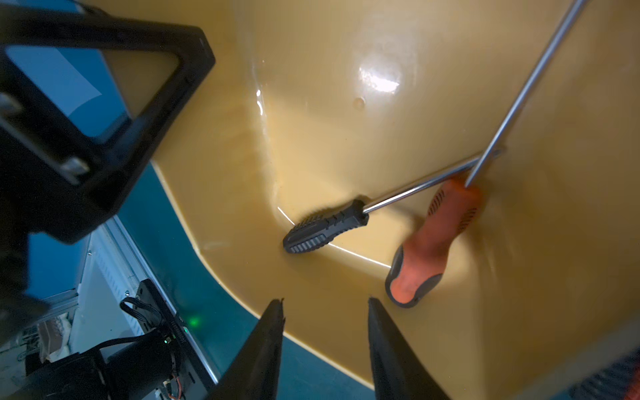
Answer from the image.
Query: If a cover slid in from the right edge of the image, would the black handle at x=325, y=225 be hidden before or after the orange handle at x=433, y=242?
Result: after
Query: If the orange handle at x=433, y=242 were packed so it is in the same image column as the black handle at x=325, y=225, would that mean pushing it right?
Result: no
